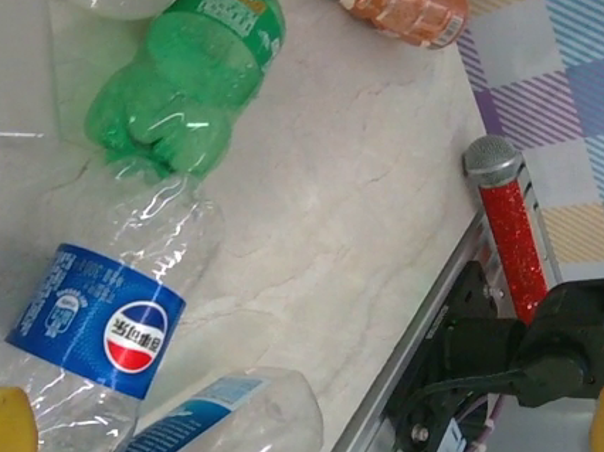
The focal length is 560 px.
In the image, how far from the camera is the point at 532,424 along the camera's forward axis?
0.618 meters

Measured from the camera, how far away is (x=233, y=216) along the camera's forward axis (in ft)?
1.066

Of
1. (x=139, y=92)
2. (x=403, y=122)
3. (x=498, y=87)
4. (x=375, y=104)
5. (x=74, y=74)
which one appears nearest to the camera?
(x=139, y=92)

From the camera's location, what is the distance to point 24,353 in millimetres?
193

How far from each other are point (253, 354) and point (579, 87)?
506 millimetres

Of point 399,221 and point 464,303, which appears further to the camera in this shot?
point 464,303

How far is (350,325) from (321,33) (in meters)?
0.213

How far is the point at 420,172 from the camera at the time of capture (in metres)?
0.497

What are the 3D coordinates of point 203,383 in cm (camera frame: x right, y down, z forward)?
(-5.2, 8.3, 29.9)

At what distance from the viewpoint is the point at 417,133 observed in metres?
0.499

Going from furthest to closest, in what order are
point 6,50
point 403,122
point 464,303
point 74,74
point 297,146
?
point 464,303
point 403,122
point 297,146
point 74,74
point 6,50

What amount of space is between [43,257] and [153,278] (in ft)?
0.206

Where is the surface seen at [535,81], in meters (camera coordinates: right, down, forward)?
(0.273, -0.169, 0.640)

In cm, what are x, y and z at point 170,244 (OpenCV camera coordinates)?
(-5.1, 0.7, 22.0)

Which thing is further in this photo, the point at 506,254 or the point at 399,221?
the point at 506,254

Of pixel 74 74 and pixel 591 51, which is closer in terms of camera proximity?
pixel 74 74

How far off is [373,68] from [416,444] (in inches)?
11.76

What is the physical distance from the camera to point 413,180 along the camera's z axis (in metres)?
0.486

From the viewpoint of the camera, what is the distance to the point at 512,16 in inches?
24.11

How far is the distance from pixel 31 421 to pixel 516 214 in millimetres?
532

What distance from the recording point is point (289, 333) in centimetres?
35.2

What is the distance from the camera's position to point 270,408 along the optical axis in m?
0.264

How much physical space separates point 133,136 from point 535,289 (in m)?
0.485
